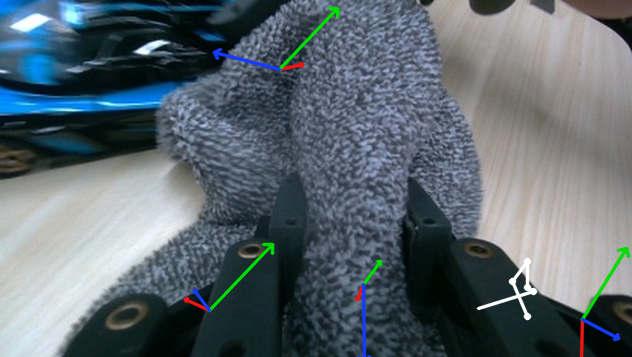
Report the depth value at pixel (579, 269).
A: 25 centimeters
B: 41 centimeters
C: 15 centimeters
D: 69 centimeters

C

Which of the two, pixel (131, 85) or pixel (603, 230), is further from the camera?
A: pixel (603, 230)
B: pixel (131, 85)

A

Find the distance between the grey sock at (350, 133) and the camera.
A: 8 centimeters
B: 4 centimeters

A

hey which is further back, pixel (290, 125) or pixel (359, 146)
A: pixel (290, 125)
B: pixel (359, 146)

A

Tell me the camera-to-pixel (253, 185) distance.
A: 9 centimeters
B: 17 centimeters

A

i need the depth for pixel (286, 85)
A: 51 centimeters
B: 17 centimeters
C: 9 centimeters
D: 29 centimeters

C

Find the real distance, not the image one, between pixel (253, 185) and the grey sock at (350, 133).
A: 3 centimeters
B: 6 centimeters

A

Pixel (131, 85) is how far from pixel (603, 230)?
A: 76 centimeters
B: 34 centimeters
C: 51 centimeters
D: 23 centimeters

D

